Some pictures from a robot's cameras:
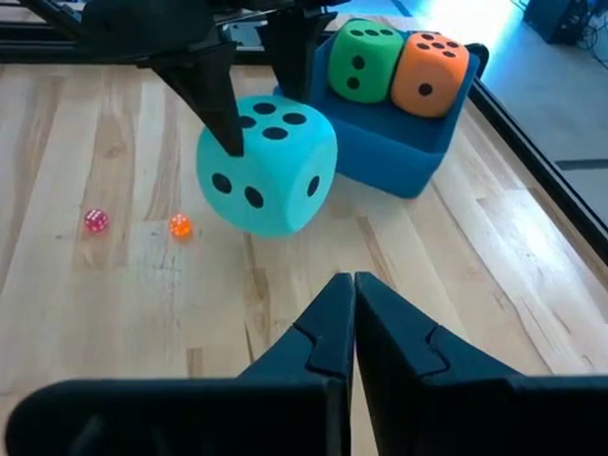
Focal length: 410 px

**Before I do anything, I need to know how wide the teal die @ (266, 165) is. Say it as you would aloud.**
Ten centimetres.

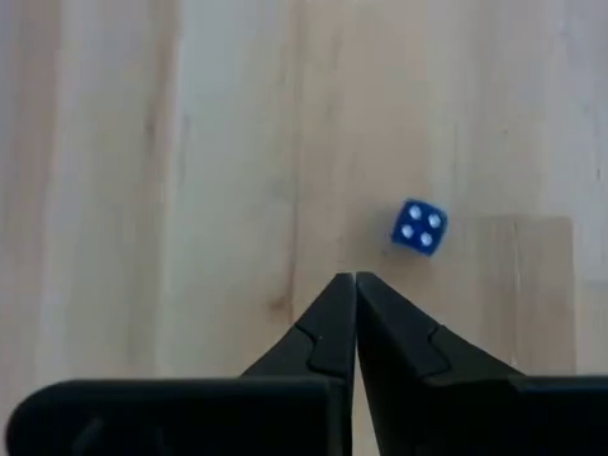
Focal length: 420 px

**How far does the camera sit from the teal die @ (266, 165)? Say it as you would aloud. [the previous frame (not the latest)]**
Twenty-seven centimetres.

